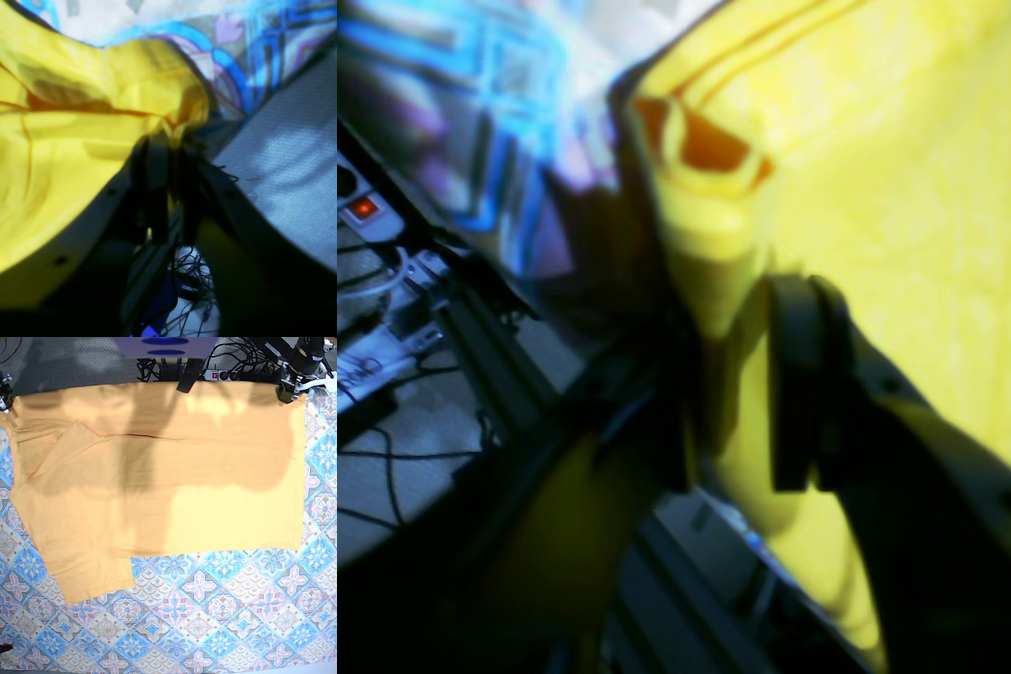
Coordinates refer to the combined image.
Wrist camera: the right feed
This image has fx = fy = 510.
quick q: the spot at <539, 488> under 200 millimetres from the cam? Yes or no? Yes.
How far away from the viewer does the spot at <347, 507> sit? 962 millimetres.
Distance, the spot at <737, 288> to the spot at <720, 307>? 5 millimetres.
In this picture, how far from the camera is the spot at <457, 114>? 94 millimetres.
